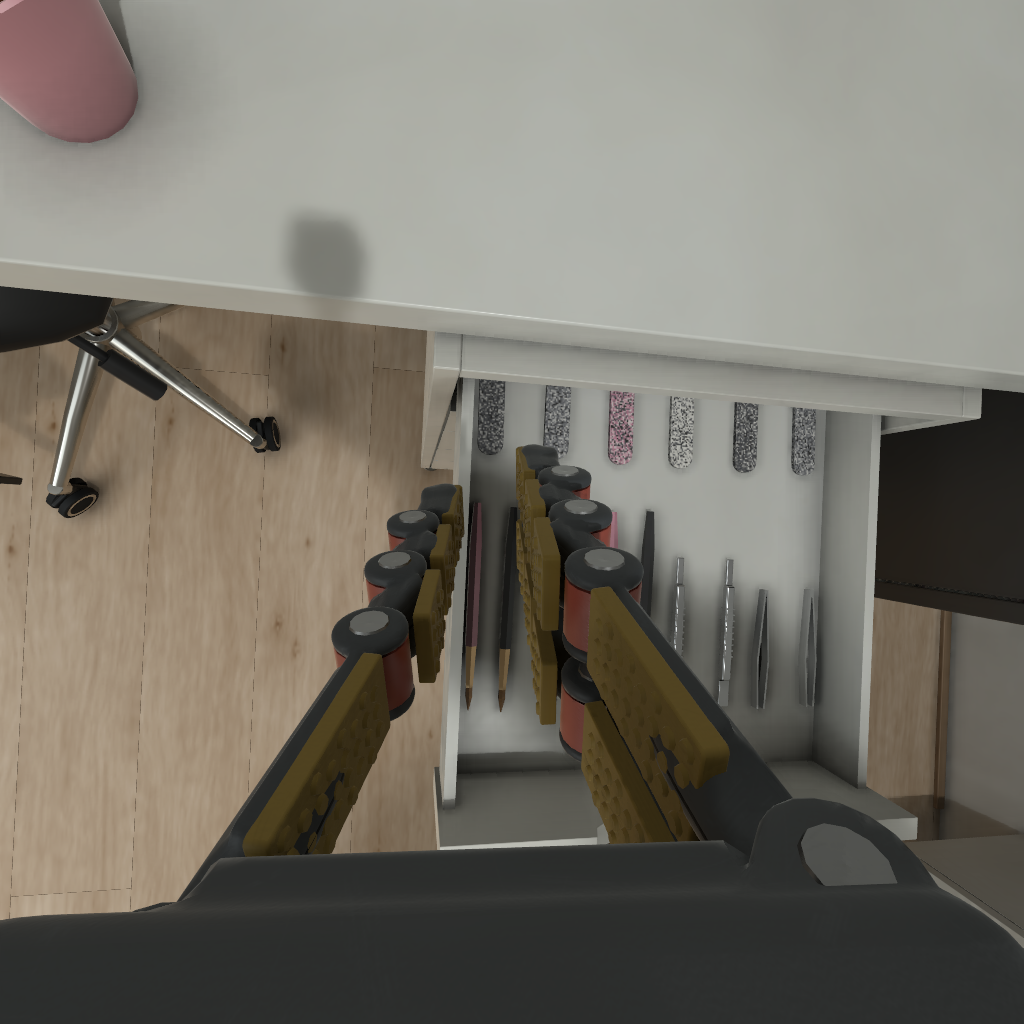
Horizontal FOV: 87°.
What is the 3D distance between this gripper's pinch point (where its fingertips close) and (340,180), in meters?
0.21

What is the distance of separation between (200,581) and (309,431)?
344 millimetres

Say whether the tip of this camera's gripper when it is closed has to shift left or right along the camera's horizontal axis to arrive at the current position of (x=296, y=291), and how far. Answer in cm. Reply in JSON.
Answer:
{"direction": "left", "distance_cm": 9.7}

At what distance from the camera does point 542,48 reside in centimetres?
28.2

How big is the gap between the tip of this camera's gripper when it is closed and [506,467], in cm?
26.2

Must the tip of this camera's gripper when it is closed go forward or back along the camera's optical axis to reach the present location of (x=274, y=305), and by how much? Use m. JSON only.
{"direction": "forward", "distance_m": 0.108}

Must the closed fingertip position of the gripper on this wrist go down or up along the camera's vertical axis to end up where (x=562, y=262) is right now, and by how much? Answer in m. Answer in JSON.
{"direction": "up", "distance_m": 0.137}

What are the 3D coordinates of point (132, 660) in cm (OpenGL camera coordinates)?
(-69.3, -27.1, -98.8)

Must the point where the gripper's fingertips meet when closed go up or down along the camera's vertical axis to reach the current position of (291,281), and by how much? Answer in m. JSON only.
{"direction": "up", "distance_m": 0.117}

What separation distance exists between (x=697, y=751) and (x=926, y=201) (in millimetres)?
405

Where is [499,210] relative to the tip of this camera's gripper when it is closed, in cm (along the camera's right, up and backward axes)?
(0.1, 16.1, -11.0)

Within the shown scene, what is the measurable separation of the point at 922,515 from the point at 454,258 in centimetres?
50.3

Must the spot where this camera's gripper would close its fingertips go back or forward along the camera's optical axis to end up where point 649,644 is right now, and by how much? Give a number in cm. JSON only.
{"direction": "back", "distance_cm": 8.8}

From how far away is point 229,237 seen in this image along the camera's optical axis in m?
0.26

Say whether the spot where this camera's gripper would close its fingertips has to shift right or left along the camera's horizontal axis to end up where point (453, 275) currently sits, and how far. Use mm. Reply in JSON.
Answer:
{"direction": "left", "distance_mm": 23}

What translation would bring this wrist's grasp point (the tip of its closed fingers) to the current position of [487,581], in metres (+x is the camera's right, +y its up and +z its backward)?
(-0.012, -0.048, -0.256)

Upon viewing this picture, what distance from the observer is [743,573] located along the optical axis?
0.46 metres

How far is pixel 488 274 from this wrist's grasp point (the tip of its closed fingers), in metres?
0.17

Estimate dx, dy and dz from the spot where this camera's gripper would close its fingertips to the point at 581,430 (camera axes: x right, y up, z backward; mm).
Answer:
(63, 72, -269)

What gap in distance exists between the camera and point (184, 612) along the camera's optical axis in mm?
1004
